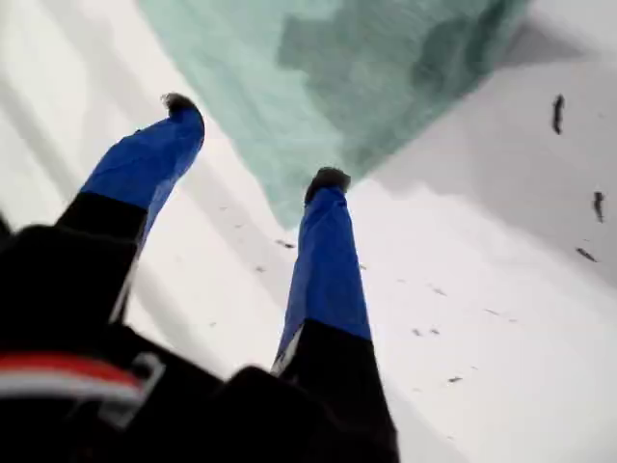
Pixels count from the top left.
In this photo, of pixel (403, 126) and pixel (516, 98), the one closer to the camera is pixel (516, 98).
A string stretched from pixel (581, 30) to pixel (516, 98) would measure 0.9 inches.
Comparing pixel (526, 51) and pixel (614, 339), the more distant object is pixel (614, 339).
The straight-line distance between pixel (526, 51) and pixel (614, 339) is 3.7 inches.
